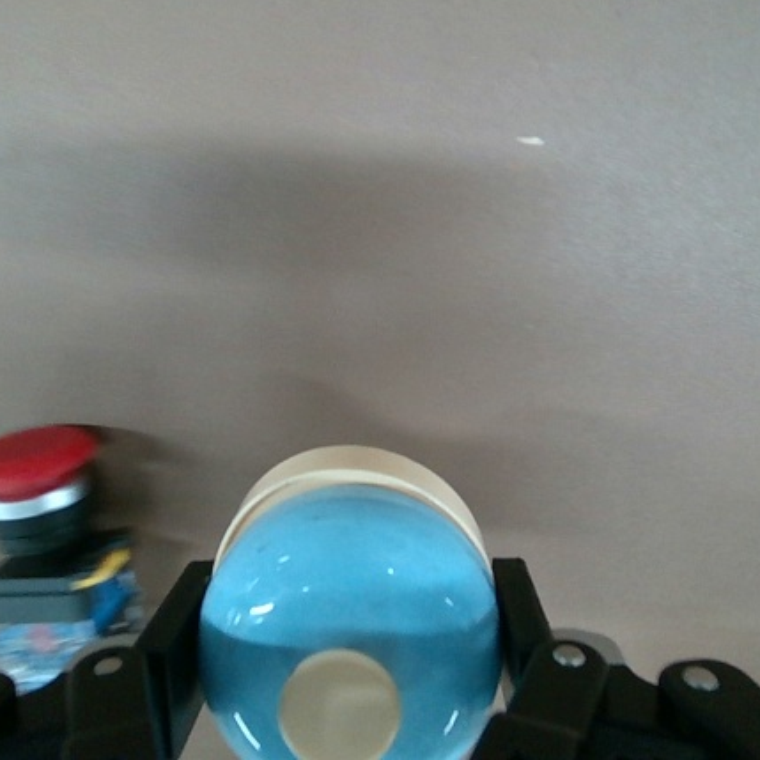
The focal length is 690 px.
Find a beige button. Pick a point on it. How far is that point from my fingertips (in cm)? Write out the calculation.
Where the fingertips would meet: at (355, 587), depth ~ 16.4 cm
Beige button: at (339, 707), depth ~ 11.2 cm
Ahead = object depth - fingertip depth = 11.2 - 16.4 = -5.2 cm
Right of the fingertips ~ 0.1 cm
Down from the fingertips ~ 0.1 cm
Total distance = sqrt(ahead**2 + right**2 + down**2) = sqrt((-5.2)**2 + 0.1**2 + 0.1**2) = 5.2 cm
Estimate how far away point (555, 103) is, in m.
0.193
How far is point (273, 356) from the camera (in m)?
0.214
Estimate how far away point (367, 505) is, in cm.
12.7
